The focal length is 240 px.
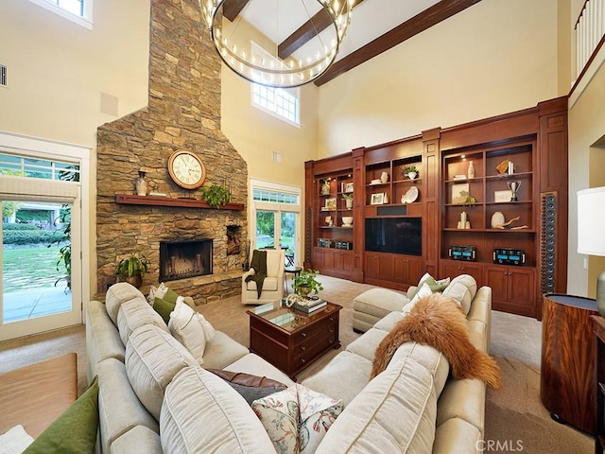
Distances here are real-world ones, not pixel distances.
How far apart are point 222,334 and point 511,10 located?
6510mm

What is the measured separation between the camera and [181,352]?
106 centimetres

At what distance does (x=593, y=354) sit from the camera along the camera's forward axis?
60.8 inches

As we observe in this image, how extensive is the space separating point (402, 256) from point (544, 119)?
303 cm

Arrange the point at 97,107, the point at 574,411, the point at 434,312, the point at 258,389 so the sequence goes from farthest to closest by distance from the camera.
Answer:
the point at 97,107 > the point at 574,411 > the point at 434,312 > the point at 258,389

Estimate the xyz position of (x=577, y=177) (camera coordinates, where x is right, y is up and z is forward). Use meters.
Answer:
(3.58, 0.65, 3.11)

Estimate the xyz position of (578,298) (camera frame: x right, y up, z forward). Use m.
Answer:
(2.07, -0.54, 1.79)

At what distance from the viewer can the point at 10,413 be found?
1115 millimetres

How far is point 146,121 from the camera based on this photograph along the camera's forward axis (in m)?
3.88

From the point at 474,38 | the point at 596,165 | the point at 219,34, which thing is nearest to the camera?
the point at 219,34

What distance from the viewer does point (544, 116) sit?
351 cm

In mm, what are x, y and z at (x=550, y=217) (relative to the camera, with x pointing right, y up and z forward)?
(3580, 143, 3436)

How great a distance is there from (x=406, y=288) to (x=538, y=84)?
4.04 metres

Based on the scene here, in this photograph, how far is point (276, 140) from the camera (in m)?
5.87

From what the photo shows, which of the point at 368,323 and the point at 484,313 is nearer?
the point at 484,313

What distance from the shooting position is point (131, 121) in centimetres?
375

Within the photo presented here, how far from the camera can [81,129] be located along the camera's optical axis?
3.33m

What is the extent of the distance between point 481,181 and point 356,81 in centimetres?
380

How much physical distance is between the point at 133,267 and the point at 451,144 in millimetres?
5647

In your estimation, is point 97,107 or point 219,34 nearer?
point 219,34

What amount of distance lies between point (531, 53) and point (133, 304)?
6265mm

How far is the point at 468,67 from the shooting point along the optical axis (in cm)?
443
